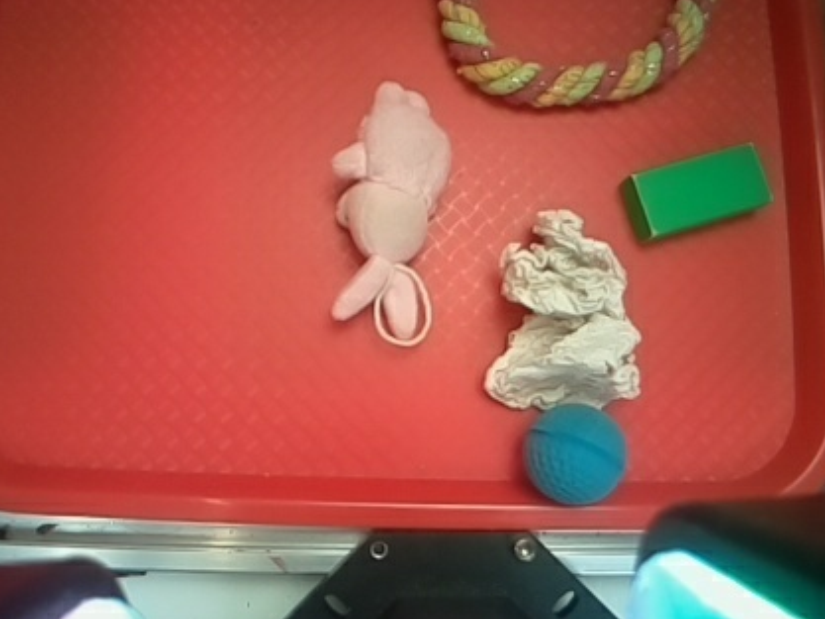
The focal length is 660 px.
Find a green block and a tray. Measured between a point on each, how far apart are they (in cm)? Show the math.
Green block: at (695, 190), depth ≈ 28.4 cm
Tray: at (151, 151), depth ≈ 28.9 cm
Gap in the image plane ≈ 24.2 cm
Depth gap = 28.9 − 28.4 = 0.5 cm
Straight-line distance = √(gap in the image plane² + depth gap²) = √(24.2² + 0.5²) = 24.2 cm
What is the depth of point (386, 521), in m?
0.265
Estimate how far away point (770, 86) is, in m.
0.304
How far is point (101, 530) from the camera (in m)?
0.280
